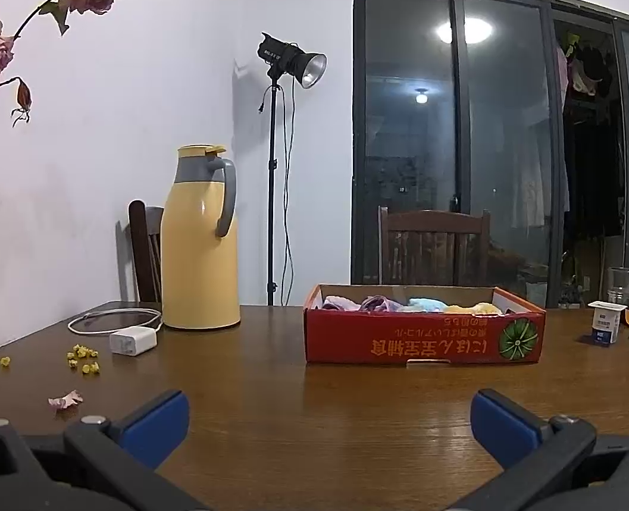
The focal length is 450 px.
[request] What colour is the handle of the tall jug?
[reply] Grey
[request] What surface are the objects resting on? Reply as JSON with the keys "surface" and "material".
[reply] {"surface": "table", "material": "wood"}
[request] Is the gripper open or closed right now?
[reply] The gripper is open.
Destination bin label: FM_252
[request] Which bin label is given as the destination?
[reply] FM_252
[request] The surface at (399, 46) is how far from the camera? (in centimetres) Number only.
[reply] 224.9
